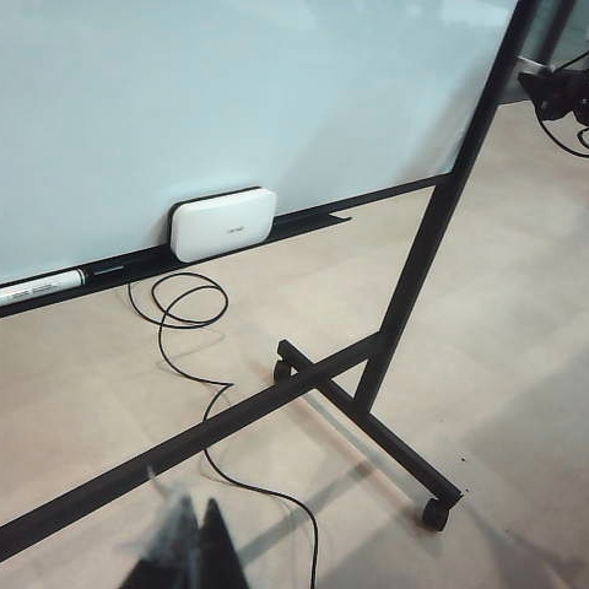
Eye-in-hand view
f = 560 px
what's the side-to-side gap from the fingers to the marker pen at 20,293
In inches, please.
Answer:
7.5 in to the left
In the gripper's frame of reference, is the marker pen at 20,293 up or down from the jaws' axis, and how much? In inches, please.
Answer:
5.9 in down
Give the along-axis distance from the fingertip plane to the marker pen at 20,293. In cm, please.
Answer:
35.3 cm
